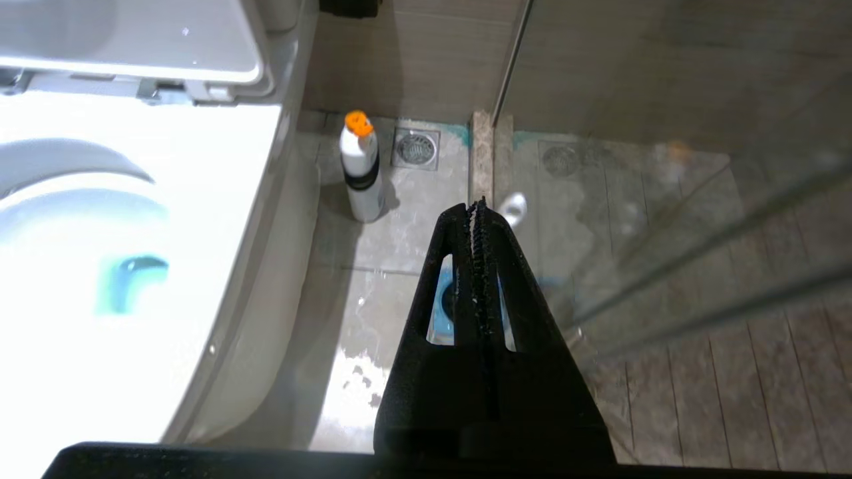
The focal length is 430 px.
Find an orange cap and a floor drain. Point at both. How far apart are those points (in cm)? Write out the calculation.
Orange cap: at (359, 125), depth ~ 63.2 cm
Floor drain: at (415, 142), depth ~ 94.4 cm
Difference across the image ~ 8.8 cm
Depth difference = 94.4 - 63.2 = 31.2 cm
Distance = sqrt(difference across the image**2 + depth difference**2) = sqrt(8.8**2 + 31.2**2) = 32.4 cm
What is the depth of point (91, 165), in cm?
47.5
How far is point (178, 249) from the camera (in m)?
0.395
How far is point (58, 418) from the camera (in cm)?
46.7
